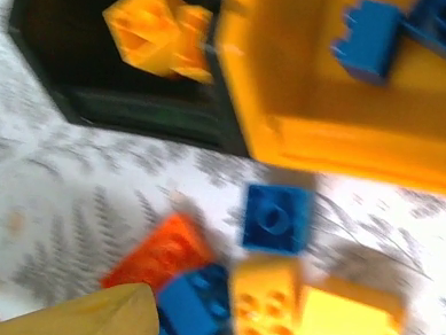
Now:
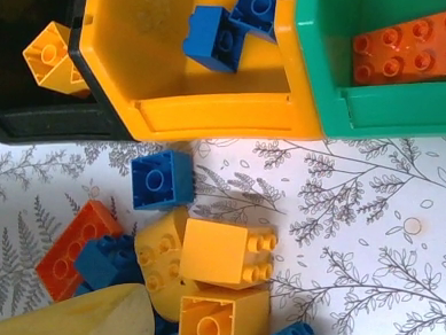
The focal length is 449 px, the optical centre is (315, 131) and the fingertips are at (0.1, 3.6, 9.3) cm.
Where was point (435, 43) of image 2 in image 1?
out of view
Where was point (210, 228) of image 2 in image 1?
[344, 306]
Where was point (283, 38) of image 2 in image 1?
out of view
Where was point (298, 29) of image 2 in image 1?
out of view
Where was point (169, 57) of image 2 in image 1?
[303, 56]
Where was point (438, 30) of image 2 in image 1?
out of view
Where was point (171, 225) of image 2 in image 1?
[284, 277]
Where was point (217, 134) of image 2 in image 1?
[368, 175]
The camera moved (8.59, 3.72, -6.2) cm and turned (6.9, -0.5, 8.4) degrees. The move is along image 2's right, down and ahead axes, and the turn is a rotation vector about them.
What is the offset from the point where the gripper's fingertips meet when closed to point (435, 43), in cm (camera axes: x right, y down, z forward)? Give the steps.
In image 1: out of view, so can't triangulate
Depth by eye: about 21.4 cm
Right of the camera = (x - centre x) * depth / focal length = (435 - 315) * 21.4 / 449 = 5.7 cm
Down from the camera = (y - centre y) * depth / focal length = (43 - 131) * 21.4 / 449 = -4.2 cm
From the fingertips = (right, down, depth) - fingertips = (5.7, -4.2, 21.4) - (0.1, 3.6, 9.3) = (5.6, -7.8, 12.1) cm
Is that point where the fingertips would close? no
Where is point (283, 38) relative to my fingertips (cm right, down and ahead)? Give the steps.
In image 1: out of view, so can't triangulate
Depth by eye: about 19.7 cm
Right of the camera = (x - centre x) * depth / focal length = (283 - 315) * 19.7 / 449 = -1.4 cm
Down from the camera = (y - centre y) * depth / focal length = (38 - 131) * 19.7 / 449 = -4.1 cm
From the fingertips = (right, down, depth) - fingertips = (-1.4, -4.1, 19.7) - (0.1, 3.6, 9.3) = (-1.5, -7.7, 10.4) cm
Is that point where the fingertips would close? no
